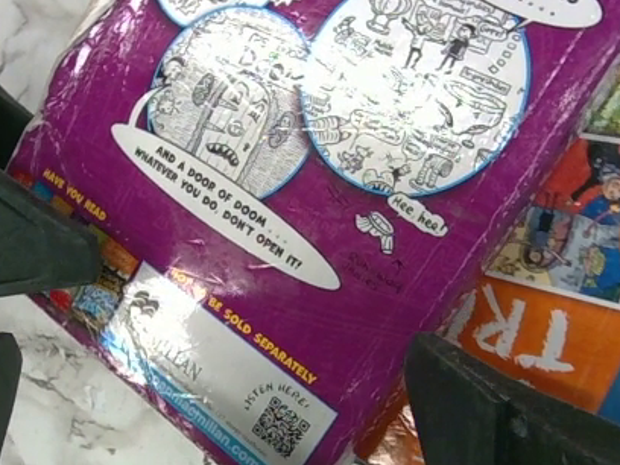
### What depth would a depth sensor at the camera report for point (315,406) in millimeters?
Around 159mm

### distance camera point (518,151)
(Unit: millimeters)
Around 145mm

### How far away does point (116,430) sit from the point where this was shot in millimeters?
Around 300mm

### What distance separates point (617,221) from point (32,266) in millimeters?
Around 143mm

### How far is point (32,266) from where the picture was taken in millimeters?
Around 164mm

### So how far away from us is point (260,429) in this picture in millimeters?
Around 164mm

